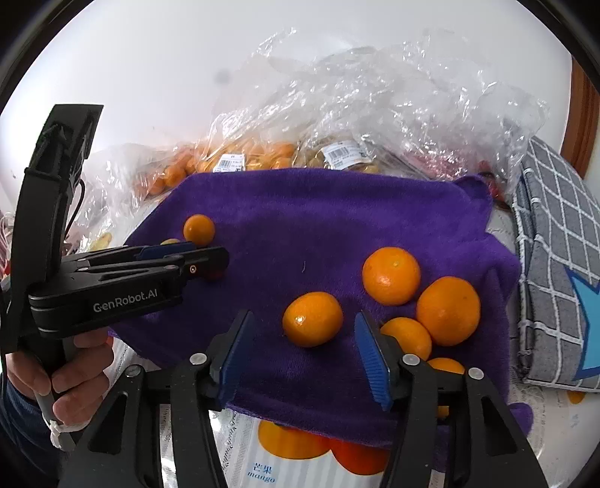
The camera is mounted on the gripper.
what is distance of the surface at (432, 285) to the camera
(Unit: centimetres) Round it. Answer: Its depth is about 12 centimetres.
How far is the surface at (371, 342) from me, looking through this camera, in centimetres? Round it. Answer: That's 9 centimetres.
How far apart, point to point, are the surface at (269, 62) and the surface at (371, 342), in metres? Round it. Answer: About 0.38 metres apart.
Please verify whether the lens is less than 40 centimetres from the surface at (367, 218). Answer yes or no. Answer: Yes
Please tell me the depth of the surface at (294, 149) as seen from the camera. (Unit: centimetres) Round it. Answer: 29 centimetres.
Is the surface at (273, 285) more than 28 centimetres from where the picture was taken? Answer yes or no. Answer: No
